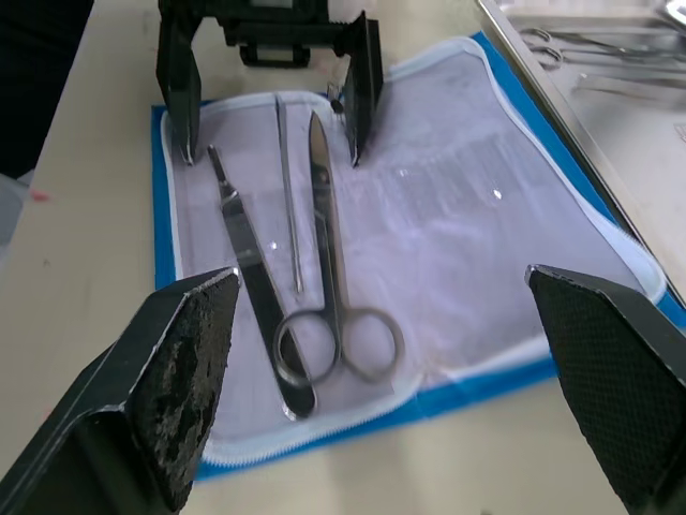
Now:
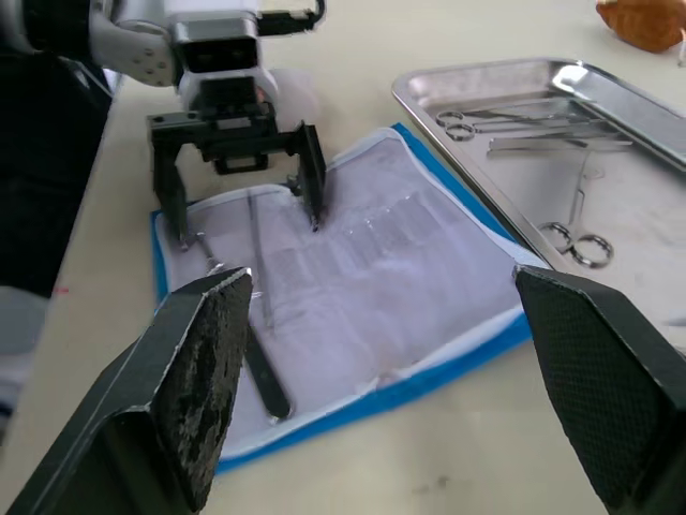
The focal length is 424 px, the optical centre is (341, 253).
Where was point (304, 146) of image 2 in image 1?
[361, 47]
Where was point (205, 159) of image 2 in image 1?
[229, 42]
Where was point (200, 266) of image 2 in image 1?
[211, 191]
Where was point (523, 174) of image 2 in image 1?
[616, 128]
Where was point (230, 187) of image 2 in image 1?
[256, 87]
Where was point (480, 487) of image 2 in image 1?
out of view
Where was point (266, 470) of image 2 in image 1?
[276, 480]
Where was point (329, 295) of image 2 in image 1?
[370, 256]
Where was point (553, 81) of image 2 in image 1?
[667, 6]
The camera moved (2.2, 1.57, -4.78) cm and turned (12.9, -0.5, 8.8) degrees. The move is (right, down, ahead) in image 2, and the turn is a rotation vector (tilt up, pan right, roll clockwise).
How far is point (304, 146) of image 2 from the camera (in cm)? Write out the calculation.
Same point in image 1: (361, 47)
Lens distortion: small
With the camera's turn undone = (361, 47) rotated by (-12.9, 0.5, -8.8) degrees = (341, 154)
Disparity in x = 341 - 304 = 37 px
Pixels from centre = 341 - 341 = 0 px
Depth = (focal length * move right - pixels from centre * move ahead) / disparity = (424 * 2.2 - 0 * (-4.78)) / 37 = (932.8 - 0) / 37 = 932.8 / 37 = 25.2 cm
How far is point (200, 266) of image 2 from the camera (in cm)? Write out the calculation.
Same point in image 1: (211, 191)
Lens distortion: small
With the camera's turn undone = (211, 191) rotated by (-12.9, 0.5, -8.8) degrees = (215, 307)
Disparity in y = 307 - 266 = 41 px
Pixels from centre = 307 - 253 = 54 px
Depth = (focal length * move down - pixels from centre * move ahead) / disparity = (424 * 1.57 - 54 * (-4.78)) / 41 = (665.68 - (-258.12)) / 41 = 923.8 / 41 = 22.5 cm
